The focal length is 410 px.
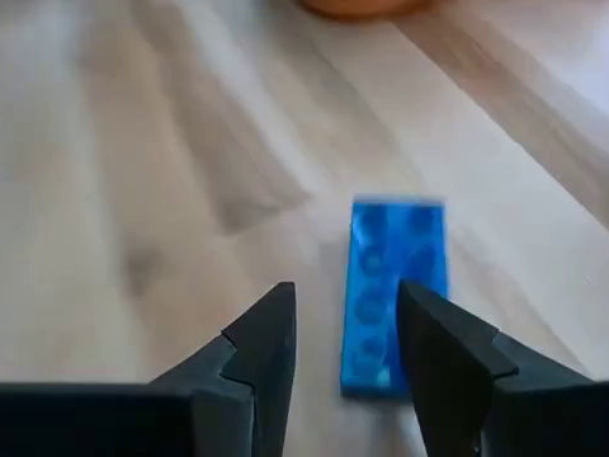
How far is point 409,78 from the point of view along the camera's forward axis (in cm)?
21.0

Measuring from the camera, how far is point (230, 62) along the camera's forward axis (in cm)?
23.0

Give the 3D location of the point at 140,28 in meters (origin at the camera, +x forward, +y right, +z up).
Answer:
(0.258, -0.104, 0.127)

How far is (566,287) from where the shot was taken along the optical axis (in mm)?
146

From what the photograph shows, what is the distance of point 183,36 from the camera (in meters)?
0.25

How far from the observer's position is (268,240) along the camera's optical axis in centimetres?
16.8

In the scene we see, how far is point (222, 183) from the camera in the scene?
0.19m

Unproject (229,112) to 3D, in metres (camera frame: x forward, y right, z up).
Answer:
(0.209, -0.038, 0.059)

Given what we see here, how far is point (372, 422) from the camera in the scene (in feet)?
0.42

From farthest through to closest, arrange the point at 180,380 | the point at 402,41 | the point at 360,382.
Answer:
1. the point at 402,41
2. the point at 360,382
3. the point at 180,380

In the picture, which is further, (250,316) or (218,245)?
(218,245)

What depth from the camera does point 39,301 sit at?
16.3cm

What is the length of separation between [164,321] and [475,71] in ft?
0.62

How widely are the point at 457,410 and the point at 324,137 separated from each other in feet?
0.48

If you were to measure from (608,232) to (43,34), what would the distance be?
333 millimetres

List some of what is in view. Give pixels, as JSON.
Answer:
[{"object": "blue block", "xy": [391, 284]}]

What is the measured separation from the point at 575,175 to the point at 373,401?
12.5 centimetres

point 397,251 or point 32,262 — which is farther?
point 32,262
